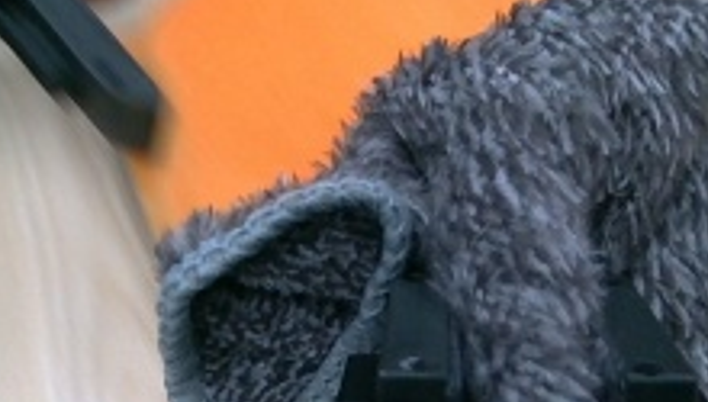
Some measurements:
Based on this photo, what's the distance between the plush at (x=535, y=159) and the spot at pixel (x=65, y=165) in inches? ~8.9 inches
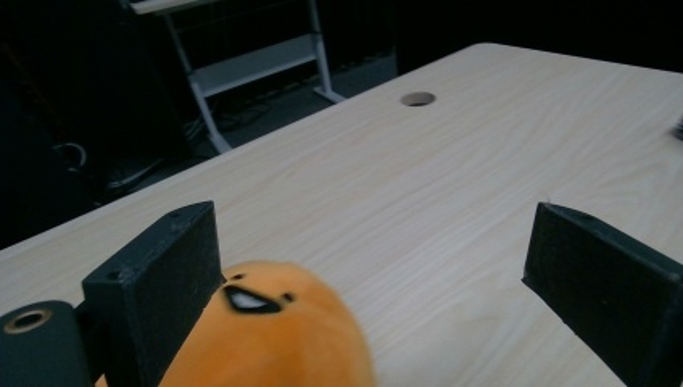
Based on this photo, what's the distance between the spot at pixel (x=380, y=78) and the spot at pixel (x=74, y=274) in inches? ~89.2 inches
